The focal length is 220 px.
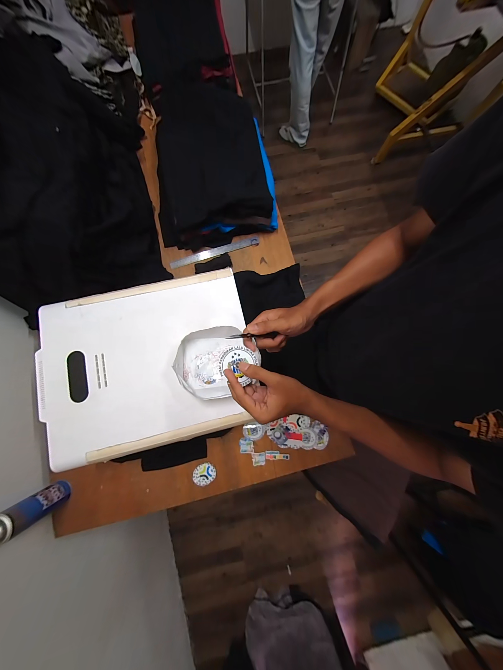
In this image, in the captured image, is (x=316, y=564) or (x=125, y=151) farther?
(x=316, y=564)

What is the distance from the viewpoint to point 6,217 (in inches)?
17.14

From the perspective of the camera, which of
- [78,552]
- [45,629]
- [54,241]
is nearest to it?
[54,241]

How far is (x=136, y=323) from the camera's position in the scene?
0.553 m

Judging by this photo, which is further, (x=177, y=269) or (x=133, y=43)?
(x=133, y=43)

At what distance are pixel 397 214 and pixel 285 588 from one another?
2.609 metres

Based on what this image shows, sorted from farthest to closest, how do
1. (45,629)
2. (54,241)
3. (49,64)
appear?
(45,629) > (49,64) > (54,241)

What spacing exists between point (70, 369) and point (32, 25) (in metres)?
1.082

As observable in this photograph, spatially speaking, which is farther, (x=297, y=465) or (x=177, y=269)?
(x=177, y=269)

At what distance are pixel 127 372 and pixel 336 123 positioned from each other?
2572mm

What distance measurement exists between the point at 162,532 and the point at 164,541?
49mm

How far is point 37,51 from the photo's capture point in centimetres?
54.5

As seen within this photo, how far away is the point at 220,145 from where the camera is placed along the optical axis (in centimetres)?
92.3

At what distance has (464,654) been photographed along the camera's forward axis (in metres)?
0.995

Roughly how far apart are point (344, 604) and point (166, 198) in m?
2.249

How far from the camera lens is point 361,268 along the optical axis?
0.403 m

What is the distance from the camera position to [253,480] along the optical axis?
633 millimetres

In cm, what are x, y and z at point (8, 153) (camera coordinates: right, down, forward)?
(-53.5, -40.2, 47.8)

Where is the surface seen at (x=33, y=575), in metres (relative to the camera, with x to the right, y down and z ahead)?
(-1.019, 1.126, 1.014)

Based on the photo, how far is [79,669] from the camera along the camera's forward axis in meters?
0.821

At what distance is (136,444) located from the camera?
50.4 cm

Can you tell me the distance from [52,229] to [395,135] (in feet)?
7.420

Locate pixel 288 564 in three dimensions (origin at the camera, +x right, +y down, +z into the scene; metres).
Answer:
(0.214, 1.342, 1.265)
